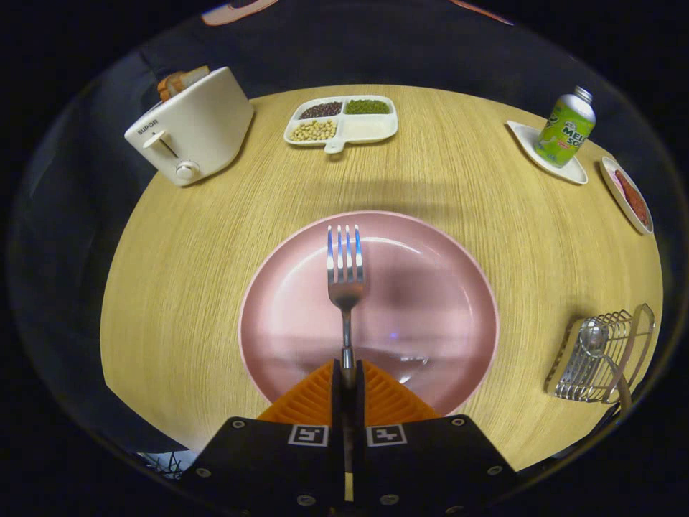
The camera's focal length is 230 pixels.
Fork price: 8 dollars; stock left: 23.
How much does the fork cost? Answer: The fork costs 8 dollars.
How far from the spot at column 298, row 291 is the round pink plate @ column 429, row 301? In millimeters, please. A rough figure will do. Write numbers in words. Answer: One hundred twelve millimetres.
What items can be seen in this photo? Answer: There is a toaster with bread, a divided dish of beans, a green bottle, a pink plate, a fork, small white dishes and a wire rack.
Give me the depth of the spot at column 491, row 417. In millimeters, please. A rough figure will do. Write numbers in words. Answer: One hundred thirty-four millimetres.
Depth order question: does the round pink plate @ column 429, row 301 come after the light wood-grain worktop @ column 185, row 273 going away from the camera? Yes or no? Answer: No.
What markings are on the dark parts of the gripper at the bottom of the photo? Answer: They have square black-and-white markers on them.
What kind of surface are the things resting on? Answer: They are on a light tabletop with a wood-grain look.
